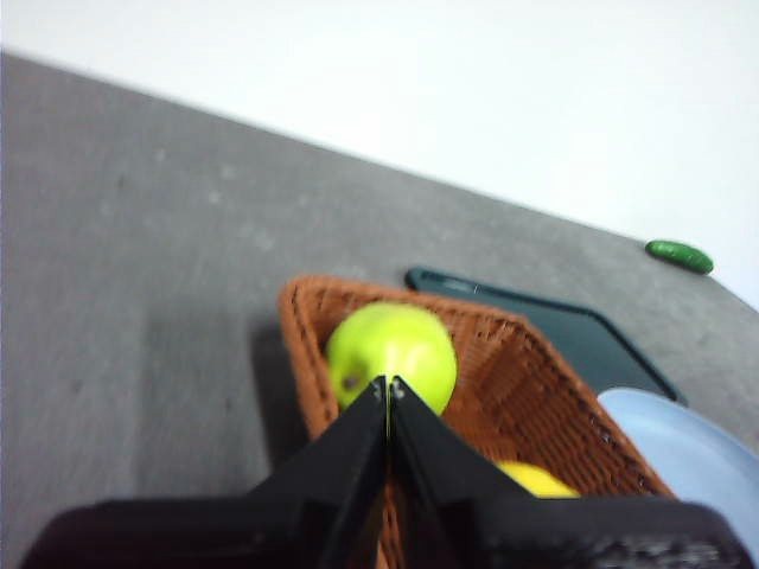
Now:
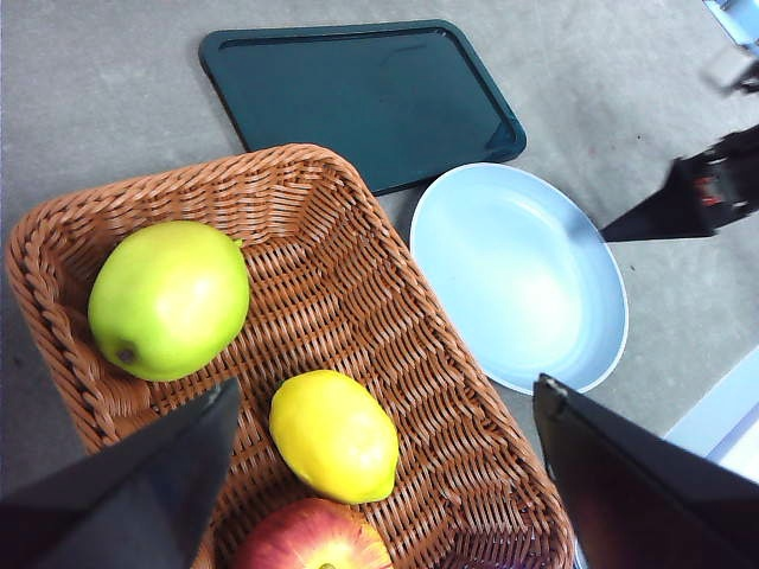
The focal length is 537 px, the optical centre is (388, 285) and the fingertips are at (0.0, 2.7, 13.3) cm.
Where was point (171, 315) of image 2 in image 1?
[397, 355]
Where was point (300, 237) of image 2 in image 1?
[480, 396]
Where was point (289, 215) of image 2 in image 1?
[474, 371]
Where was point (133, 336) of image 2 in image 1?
[366, 357]
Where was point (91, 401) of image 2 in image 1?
[326, 389]
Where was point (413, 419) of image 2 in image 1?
out of view
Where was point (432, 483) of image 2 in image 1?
out of view
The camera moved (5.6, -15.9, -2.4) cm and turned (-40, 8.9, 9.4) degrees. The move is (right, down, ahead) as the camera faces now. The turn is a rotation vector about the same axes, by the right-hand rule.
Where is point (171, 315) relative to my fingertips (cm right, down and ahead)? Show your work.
Match in image 1: (397, 355)
Lens distortion: small
Corrected for the turn = (397, 355) rotated by (40, -8.9, -9.4) degrees = (281, -53)
Shift in y = -53 - 315 = -368 px
Pixels from centre = -53 - 285 = -338 px
Depth = (focal length · move down - pixels from centre · move ahead) / shift = (537 · (-15.9) - (-338) · (-2.4)) / (-368) = (-8538.3 - 811.2) / (-368) = -9349.5 / (-368) = 25.4 cm
Right of the camera = (x - centre x) · depth / focal length = (171 - 388) · 25.4 / 537 = -10.3 cm
Down from the camera = (y - centre y) · depth / focal length = (315 - 285) · 25.4 / 537 = 1.4 cm
Offset = (right, down, depth) - fingertips = (-10.3, 1.4, 25.4) - (0.0, 2.7, 13.3) = (-10.3, -1.3, 12.1) cm
Would closing now pinch that exact spot? no
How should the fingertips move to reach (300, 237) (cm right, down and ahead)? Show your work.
Match in image 1: (480, 396)
Lens distortion: small
Corrected for the turn = (480, 396) rotated by (40, -8.9, -9.4) degrees = (383, -14)
Shift in y = -14 - 237 = -251 px
Pixels from centre = -14 - 285 = -299 px
Depth = (focal length · move down - pixels from centre · move ahead) / shift = (537 · (-15.9) - (-299) · (-2.4)) / (-251) = (-8538.3 - 717.6) / (-251) = -9255.9 / (-251) = 36.9 cm
Right of the camera = (x - centre x) · depth / focal length = (300 - 388) · 36.9 / 537 = -6.0 cm
Down from the camera = (y - centre y) · depth / focal length = (237 - 285) · 36.9 / 537 = -3.3 cm
Offset = (right, down, depth) - fingertips = (-6.0, -3.3, 36.9) - (0.0, 2.7, 13.3) = (-6.0, -6.0, 23.6) cm
Would closing now pinch that exact spot? no
